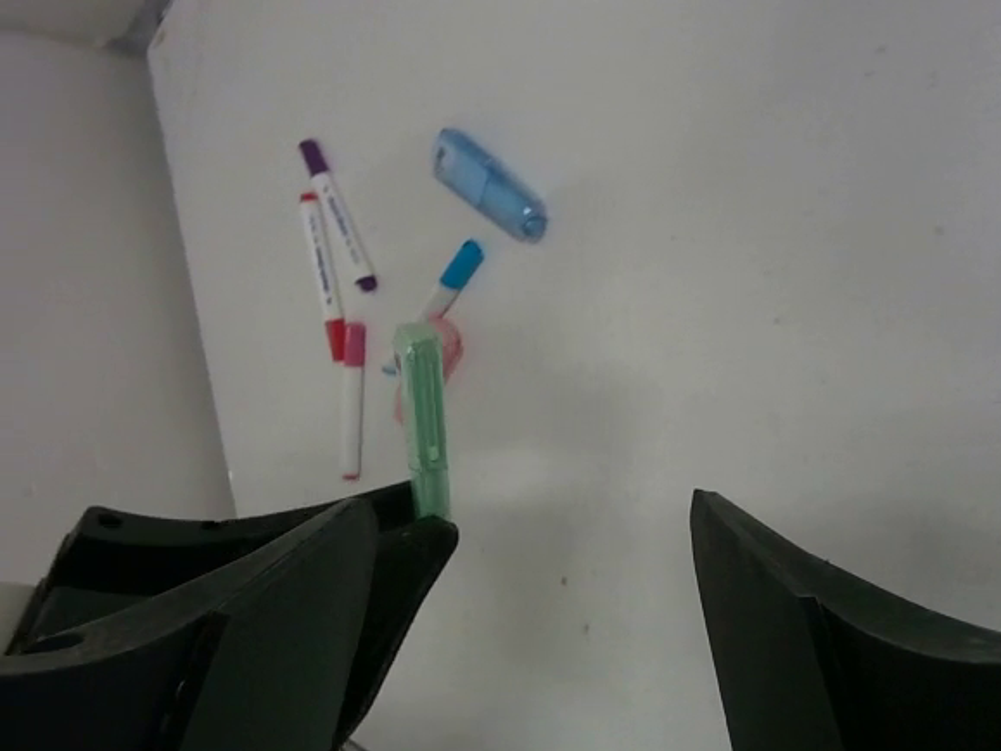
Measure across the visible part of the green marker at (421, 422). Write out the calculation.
Physical size ≈ 6.9 cm
Opposite edges: (416, 323), (426, 514)
Apparent size = √((426 − 416)² + (514 − 323)²) = 191 px
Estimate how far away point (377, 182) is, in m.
0.425
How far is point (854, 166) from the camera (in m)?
0.220
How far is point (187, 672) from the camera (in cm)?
7.4
